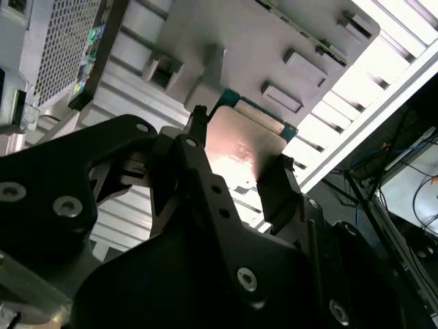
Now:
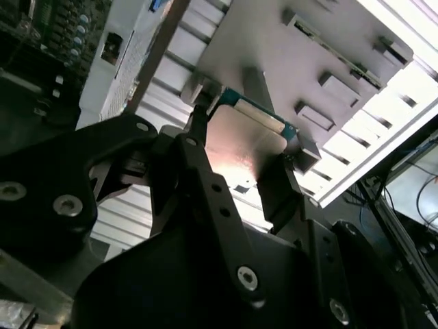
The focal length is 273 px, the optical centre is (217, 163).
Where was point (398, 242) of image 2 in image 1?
[391, 243]
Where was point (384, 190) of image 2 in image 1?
[378, 190]
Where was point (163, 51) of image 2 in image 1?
[118, 26]
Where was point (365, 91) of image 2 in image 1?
[333, 70]
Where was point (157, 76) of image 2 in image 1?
[115, 54]
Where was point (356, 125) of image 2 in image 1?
[327, 108]
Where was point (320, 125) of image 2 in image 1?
[287, 107]
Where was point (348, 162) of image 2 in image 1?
[322, 149]
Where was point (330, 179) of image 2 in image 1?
[305, 167]
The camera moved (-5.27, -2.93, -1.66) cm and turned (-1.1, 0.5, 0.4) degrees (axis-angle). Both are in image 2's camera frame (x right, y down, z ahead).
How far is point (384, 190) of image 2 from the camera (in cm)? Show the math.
In image 1: (378, 190)
Lens distortion: small
Corrected for the turn = (378, 190) rotated by (1.1, -0.5, -0.4) degrees = (375, 183)
Parallax in x = 375 − 384 = -9 px, too small to triangulate
Depth by eye ≈ 140.6 cm
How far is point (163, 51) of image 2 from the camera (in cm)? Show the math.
In image 1: (118, 26)
Lens distortion: small
Corrected for the turn = (118, 26) rotated by (1.1, -0.5, -0.4) degrees = (113, 20)
Parallax in x = 113 − 163 = -50 px
Pixels from centre = 113 − 217 = -104 px
Depth = (focal length × move right − pixels from centre × move ahead) / parallax = (273 × (-5.27) − (-104) × (-1.66)) / (-50) = (-1438.71 − 172.64) / (-50) = -1611.35 / (-50) = 32.2 cm
